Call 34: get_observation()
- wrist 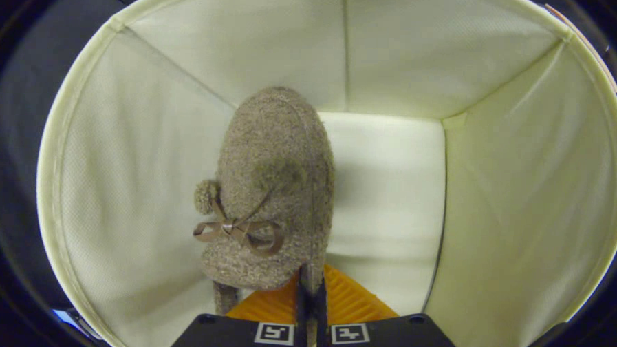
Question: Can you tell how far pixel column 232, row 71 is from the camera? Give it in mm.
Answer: 117

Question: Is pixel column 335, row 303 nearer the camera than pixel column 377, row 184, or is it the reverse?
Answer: pixel column 335, row 303

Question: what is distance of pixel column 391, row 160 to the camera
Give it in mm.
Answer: 173

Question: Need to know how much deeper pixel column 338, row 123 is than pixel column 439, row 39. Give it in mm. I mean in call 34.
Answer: 119

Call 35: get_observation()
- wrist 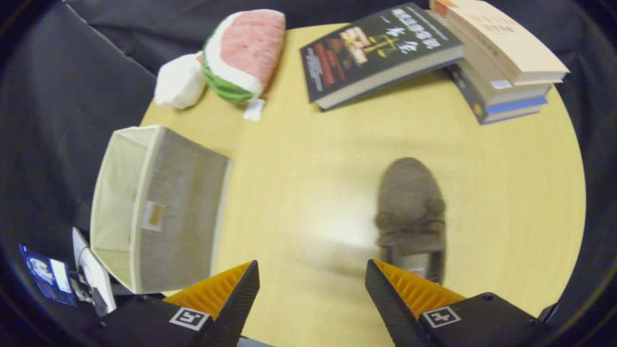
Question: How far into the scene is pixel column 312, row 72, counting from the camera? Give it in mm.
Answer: 349

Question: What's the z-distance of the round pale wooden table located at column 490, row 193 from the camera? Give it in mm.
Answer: 242

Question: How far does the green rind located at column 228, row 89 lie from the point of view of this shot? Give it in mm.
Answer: 342

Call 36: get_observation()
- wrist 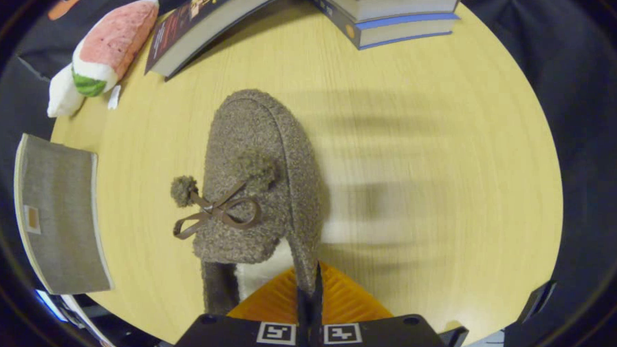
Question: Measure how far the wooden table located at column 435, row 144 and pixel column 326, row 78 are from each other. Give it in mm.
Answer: 139

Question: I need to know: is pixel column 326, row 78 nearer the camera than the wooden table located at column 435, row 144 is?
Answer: No.

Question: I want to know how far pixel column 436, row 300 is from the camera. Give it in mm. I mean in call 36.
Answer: 155

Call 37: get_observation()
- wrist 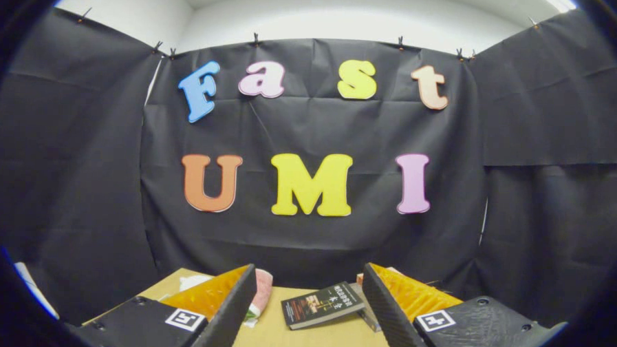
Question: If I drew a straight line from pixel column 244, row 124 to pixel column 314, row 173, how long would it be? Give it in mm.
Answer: 428

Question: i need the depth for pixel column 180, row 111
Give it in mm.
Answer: 1059

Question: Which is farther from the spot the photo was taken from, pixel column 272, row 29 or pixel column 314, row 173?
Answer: pixel column 272, row 29

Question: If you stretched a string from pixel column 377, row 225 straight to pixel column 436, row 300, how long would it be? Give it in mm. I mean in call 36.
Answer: 117

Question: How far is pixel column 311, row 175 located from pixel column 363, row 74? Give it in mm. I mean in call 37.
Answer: 643

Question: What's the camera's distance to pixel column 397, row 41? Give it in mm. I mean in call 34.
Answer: 74

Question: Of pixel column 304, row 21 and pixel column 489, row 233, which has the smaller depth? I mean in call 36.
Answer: pixel column 489, row 233

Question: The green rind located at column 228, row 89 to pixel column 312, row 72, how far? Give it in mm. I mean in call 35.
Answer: 150

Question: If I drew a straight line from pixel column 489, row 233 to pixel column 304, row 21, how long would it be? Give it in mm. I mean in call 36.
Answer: 385

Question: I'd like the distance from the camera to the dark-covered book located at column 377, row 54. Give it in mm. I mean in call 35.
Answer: 282

